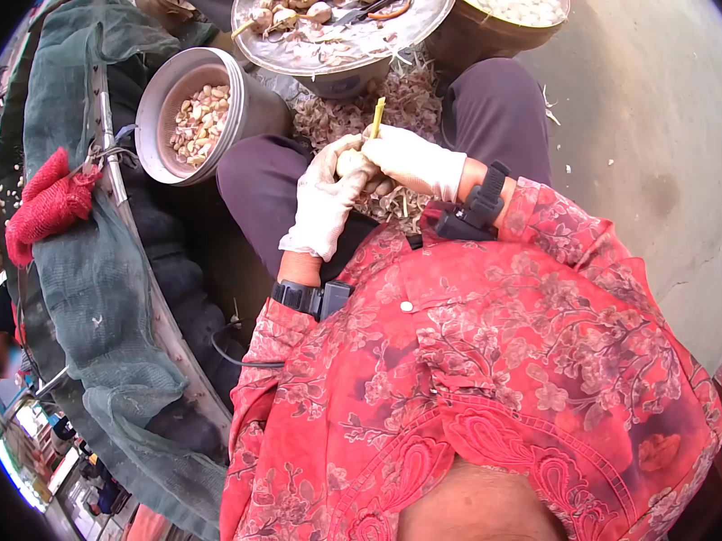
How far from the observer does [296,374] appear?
241mm

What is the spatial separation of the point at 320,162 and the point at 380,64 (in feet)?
1.455

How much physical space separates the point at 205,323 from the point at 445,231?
58.0cm

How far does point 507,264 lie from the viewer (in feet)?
0.759

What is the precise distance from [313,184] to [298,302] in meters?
0.135

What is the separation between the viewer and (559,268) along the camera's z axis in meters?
0.184

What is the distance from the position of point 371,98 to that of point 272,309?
582 millimetres

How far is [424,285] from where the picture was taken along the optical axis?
0.806 ft

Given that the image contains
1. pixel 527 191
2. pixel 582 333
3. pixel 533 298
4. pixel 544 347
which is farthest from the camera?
pixel 527 191

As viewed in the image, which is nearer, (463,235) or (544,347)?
(544,347)

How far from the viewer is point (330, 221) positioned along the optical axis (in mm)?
306

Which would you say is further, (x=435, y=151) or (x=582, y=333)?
(x=435, y=151)

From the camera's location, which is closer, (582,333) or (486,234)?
(582,333)

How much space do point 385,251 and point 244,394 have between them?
0.246 metres

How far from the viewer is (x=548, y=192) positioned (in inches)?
8.98

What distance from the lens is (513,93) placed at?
0.251m

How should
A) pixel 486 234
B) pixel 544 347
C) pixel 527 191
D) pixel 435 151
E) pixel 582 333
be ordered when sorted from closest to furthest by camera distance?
pixel 582 333 → pixel 544 347 → pixel 527 191 → pixel 435 151 → pixel 486 234

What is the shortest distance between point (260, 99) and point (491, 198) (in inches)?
22.62

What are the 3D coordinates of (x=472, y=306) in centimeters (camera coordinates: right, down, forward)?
(9.2, 3.1, 21.6)

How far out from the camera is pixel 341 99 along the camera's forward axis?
0.639 meters

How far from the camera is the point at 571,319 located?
0.152 m

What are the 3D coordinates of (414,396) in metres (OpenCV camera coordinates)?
(0.037, 0.089, 0.178)

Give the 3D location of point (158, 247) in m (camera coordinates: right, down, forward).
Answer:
(-0.443, -0.045, 0.486)
